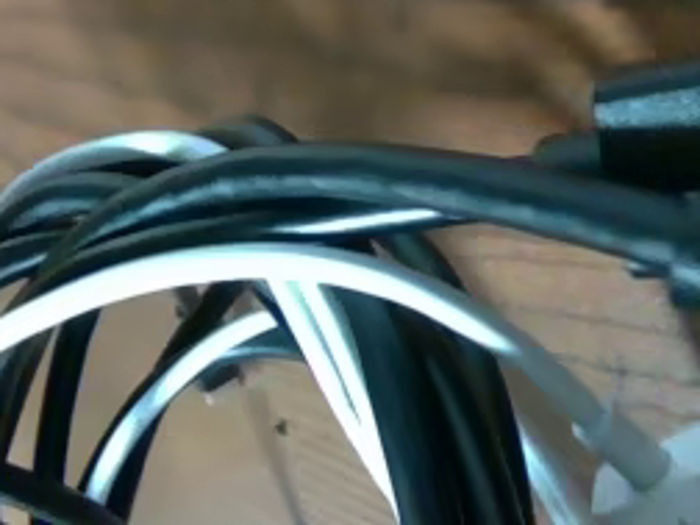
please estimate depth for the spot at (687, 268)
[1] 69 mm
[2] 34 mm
1
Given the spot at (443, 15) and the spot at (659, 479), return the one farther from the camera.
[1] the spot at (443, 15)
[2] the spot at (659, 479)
1
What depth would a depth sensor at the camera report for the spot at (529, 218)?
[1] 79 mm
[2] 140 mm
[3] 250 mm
1
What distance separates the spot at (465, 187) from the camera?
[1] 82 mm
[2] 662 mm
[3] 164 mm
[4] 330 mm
1
